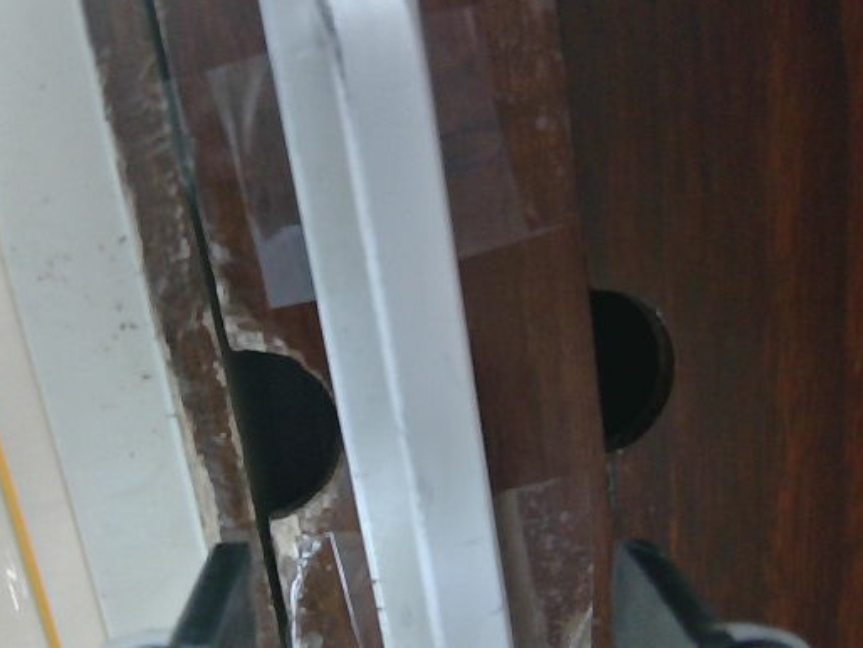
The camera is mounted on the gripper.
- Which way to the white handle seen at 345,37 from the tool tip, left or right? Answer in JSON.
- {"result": "left"}
